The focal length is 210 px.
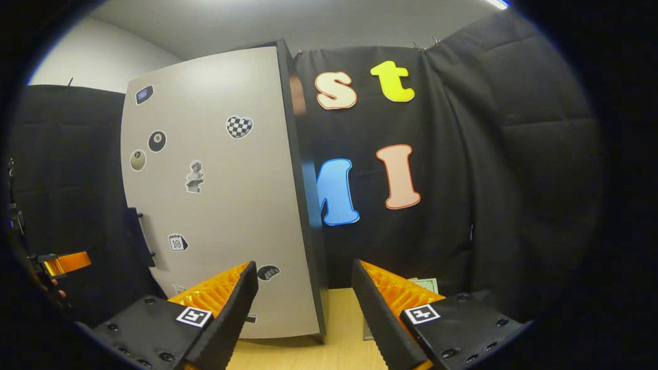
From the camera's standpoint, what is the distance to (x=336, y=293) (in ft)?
2.600

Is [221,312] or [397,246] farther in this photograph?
[397,246]

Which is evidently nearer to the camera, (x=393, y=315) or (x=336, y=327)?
(x=393, y=315)

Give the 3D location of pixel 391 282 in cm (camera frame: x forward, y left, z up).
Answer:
(11.0, -4.2, -7.0)

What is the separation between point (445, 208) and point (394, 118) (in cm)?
53.6

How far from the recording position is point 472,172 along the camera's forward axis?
2.370 ft

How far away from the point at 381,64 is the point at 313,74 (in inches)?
15.34

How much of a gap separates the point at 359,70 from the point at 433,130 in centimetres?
49.8

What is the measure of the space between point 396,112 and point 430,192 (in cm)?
45.8

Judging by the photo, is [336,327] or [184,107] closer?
[184,107]

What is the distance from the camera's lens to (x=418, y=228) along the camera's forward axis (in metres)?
0.871

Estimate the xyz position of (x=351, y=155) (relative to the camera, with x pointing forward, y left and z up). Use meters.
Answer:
(0.834, -0.098, 0.141)

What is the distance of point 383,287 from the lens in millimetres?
105

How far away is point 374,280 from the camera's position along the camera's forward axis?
0.114 metres

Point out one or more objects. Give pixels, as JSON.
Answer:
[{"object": "cabinet", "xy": [226, 202]}, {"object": "booklet", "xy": [425, 284]}]

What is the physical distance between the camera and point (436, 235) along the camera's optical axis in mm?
849

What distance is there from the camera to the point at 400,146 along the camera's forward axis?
0.866 metres

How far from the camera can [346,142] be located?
2.723ft
